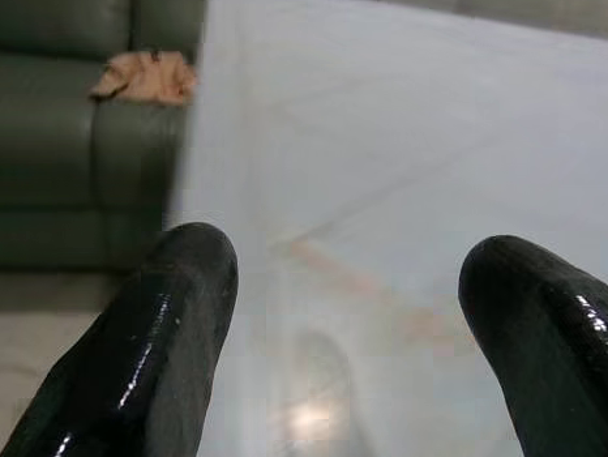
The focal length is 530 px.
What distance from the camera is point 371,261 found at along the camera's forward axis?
0.697ft

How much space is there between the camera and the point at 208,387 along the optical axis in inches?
3.57

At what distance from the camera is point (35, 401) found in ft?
0.204

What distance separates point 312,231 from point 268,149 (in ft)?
0.253

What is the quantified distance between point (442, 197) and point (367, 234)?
0.062m

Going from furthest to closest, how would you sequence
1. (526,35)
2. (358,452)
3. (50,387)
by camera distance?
1. (526,35)
2. (358,452)
3. (50,387)

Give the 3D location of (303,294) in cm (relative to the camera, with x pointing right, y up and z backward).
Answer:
(0.0, -2.3, -18.9)

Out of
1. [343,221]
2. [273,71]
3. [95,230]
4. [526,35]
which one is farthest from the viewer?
[95,230]

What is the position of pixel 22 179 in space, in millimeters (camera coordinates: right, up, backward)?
(-480, 84, -906)

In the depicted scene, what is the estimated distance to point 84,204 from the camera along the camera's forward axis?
0.962m

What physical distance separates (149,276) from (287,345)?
0.096 metres

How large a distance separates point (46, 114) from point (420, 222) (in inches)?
33.17

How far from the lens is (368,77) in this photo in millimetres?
428

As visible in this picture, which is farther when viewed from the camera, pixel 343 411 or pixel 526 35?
pixel 526 35

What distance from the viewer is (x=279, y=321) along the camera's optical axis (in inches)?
6.90

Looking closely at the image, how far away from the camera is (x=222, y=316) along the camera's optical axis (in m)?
0.098

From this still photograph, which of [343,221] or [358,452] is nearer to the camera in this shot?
[358,452]

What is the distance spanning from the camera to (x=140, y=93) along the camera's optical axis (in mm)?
975

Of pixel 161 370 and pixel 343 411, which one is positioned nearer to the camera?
pixel 161 370

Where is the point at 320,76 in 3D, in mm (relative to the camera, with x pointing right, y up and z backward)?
(13, 120, -410)

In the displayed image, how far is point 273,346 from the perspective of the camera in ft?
0.545

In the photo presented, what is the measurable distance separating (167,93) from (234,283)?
3.168ft

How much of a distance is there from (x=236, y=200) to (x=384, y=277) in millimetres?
74
